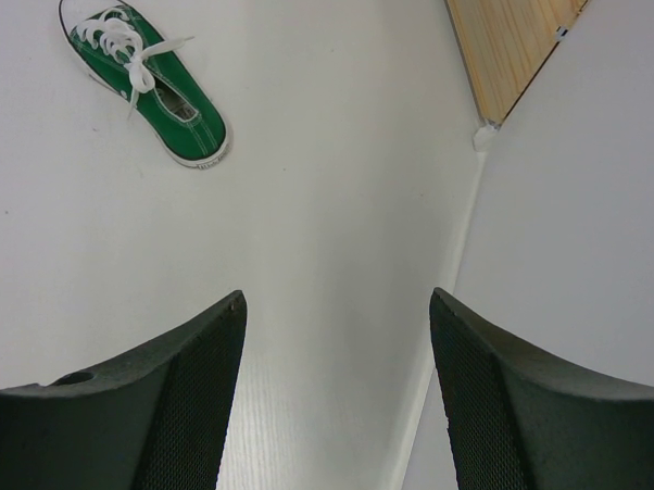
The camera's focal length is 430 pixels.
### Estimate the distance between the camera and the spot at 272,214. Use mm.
444 millimetres.

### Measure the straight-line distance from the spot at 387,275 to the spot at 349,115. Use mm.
188 millimetres.

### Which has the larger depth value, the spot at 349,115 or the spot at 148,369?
The spot at 349,115.

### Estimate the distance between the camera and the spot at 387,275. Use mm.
429 millimetres.

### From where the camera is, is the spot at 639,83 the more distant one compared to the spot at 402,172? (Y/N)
N.

